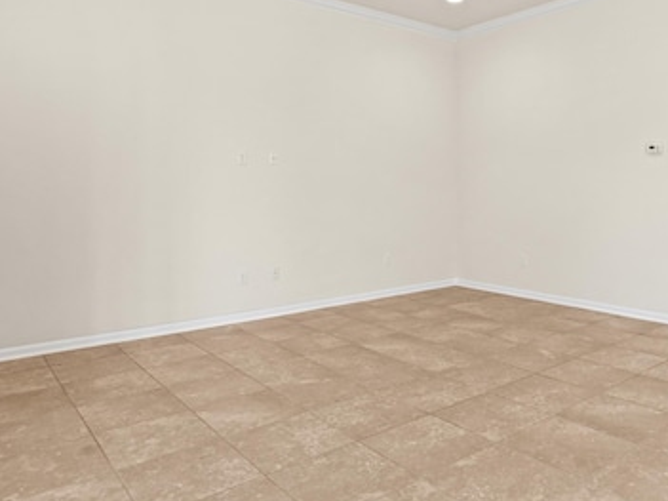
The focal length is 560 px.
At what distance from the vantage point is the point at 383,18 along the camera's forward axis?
5910 millimetres

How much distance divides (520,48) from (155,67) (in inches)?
145

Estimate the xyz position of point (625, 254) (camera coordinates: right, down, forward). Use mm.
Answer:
(2714, 43, 4846)

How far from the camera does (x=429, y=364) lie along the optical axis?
388 cm

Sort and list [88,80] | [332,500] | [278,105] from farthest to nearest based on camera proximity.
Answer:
[278,105], [88,80], [332,500]

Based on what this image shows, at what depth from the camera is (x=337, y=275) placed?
5.86 metres

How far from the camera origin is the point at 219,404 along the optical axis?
3.39m

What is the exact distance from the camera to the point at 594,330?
14.7 ft

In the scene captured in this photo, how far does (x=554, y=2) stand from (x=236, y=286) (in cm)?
418

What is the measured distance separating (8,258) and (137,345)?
3.52 feet

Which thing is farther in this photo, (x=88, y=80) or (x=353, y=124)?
(x=353, y=124)

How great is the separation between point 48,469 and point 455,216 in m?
5.02

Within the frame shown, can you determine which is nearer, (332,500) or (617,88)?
(332,500)

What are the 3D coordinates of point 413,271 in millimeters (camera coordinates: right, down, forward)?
(956, 230, 6459)

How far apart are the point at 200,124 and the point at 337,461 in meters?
3.29

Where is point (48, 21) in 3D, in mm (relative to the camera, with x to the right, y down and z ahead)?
(-2041, -1686, 4309)

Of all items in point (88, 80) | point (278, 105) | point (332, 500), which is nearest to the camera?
point (332, 500)

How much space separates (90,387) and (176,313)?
1266 millimetres

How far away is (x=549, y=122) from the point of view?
5.47 meters

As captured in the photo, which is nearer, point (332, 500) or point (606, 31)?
point (332, 500)

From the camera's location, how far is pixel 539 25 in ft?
17.9

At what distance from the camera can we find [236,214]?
17.0 feet

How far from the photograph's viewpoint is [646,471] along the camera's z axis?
90.5 inches
